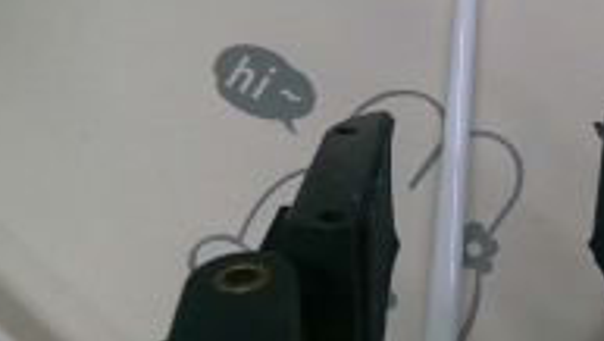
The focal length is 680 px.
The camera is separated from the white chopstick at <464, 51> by 17.4 centimetres.
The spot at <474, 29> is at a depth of 17.7 centimetres.
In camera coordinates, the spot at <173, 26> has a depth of 20.2 centimetres.
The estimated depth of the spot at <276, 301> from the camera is 7.0 centimetres.
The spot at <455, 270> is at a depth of 15.4 centimetres.
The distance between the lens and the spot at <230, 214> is 17.5 centimetres.
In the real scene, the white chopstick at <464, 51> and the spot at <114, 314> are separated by 10.8 centimetres, point to point.
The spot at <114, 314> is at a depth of 17.4 centimetres.
